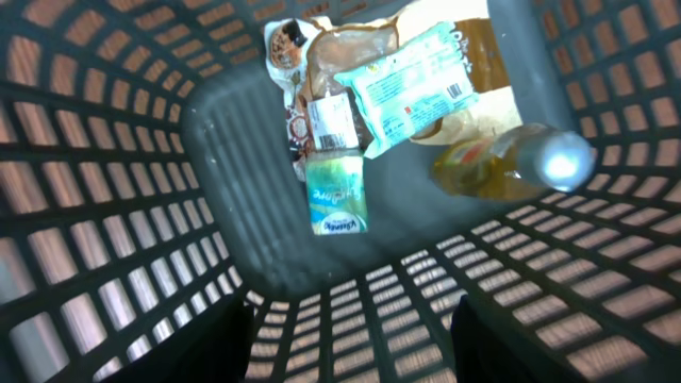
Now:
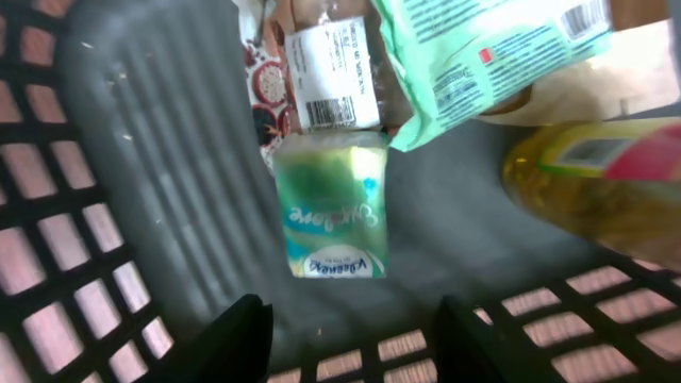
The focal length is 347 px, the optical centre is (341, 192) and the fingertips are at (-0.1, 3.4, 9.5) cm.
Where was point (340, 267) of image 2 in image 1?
[341, 226]
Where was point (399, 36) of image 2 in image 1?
[364, 104]
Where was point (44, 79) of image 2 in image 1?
[175, 130]
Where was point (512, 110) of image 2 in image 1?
[430, 136]
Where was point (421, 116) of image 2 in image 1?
[378, 140]
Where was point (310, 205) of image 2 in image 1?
[323, 188]
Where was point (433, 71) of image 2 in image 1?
[382, 119]
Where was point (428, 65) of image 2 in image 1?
[379, 116]
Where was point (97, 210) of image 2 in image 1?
[200, 201]
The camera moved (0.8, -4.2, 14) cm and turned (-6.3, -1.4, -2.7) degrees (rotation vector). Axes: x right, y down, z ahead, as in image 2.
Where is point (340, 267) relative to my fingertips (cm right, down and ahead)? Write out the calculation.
In image 1: (341, 226)
Lens distortion: small
Without the rotation = (341, 226) rotated by (6.3, 1.4, 2.7) degrees = (349, 188)
Disparity in y = 188 − 267 = -79 px
Pixels from centre = 188 − 192 = -4 px
Depth = (focal length × move down − pixels from centre × move ahead) ÷ disparity = (347 × (-4.2) − (-4) × 14) ÷ (-79) = (-1457.4 − (-56)) ÷ (-79) = -1401.4 ÷ (-79) = 17.7 cm
Right of the camera = (x − centre x) × depth ÷ focal length = (340 − 341) × 17.7 ÷ 347 = -0.1 cm
Down from the camera = (y − centre y) × depth ÷ focal length = (267 − 192) × 17.7 ÷ 347 = 3.8 cm
From the fingertips = (right, down, depth) − fingertips = (-0.1, 3.8, 17.7) − (-0.1, 3.4, 9.5) = (0.0, 0.4, 8.2) cm
Between the fingers? no
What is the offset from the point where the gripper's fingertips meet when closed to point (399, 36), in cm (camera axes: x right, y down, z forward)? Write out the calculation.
In image 1: (364, 104)
Lens distortion: small
Without the rotation = (364, 104) rotated by (6.3, 1.4, 2.7) degrees = (379, 63)
Disparity in y = 63 − 36 = 27 px
Pixels from centre = 63 − 192 = -129 px
Depth = (focal length × move down − pixels from centre × move ahead) ÷ disparity = (347 × (-4.2) − (-129) × 14) ÷ 27 = (-1457.4 − (-1806)) ÷ 27 = 348.6 ÷ 27 = 12.9 cm
Right of the camera = (x − centre x) × depth ÷ focal length = (399 − 341) × 12.9 ÷ 347 = 2.2 cm
Down from the camera = (y − centre y) × depth ÷ focal length = (36 − 192) × 12.9 ÷ 347 = -5.8 cm
From the fingertips = (right, down, depth) − fingertips = (2.2, -5.8, 12.9) − (-0.1, 3.4, 9.5) = (2.3, -9.2, 3.4) cm
Between the fingers? no
